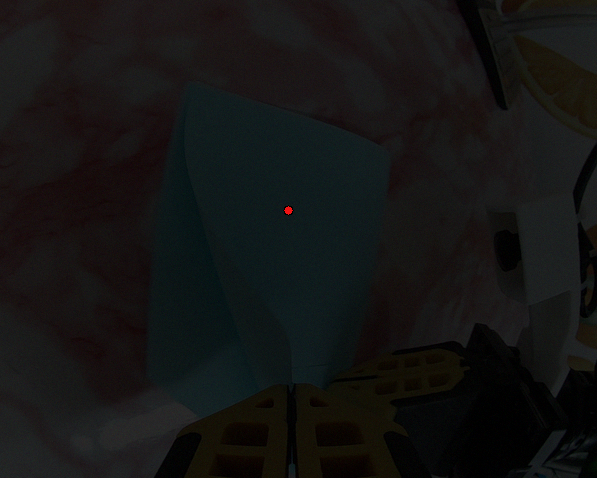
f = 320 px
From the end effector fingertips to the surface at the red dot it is 6 centimeters.
